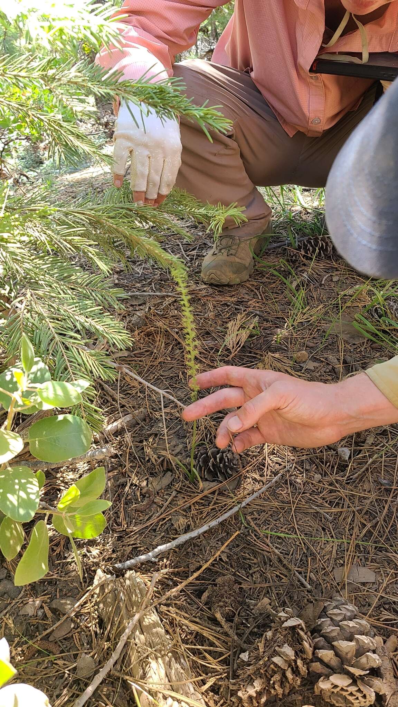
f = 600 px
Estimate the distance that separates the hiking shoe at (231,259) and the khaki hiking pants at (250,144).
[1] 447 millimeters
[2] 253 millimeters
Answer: 2
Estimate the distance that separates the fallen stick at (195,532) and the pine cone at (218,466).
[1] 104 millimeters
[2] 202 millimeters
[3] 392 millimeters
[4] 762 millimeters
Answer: 1
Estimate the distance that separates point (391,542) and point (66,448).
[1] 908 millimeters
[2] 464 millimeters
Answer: 2
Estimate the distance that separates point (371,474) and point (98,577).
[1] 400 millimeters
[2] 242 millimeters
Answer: 1
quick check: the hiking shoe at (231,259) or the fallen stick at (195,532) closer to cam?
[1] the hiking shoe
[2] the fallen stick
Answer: 2
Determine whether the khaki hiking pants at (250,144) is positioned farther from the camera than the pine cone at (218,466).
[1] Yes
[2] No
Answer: 1
